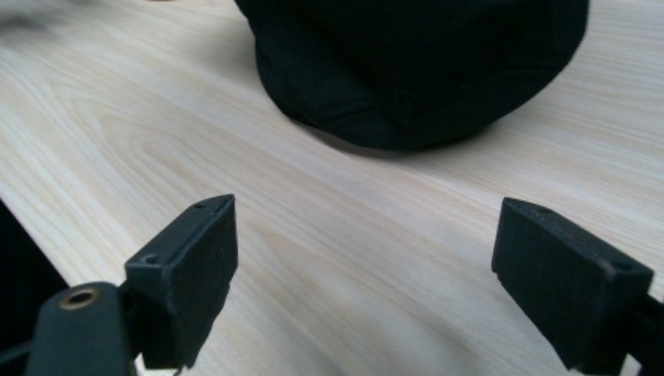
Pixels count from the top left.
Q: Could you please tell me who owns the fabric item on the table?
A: I'm sorry, but I can't tell who owns it from the photo.
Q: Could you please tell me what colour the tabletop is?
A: Light beige wood tone
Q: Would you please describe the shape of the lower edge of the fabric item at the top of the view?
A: Its lower edge is curved and rounded.
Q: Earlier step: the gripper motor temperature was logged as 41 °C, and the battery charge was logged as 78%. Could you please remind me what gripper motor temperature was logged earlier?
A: The gripper motor temperature was logged as 41 °C.
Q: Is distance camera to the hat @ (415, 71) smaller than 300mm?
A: yep
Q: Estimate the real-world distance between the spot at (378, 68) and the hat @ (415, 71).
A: ~16mm
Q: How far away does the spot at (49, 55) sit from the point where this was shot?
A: About 298mm.
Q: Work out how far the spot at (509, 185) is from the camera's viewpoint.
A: 155mm.
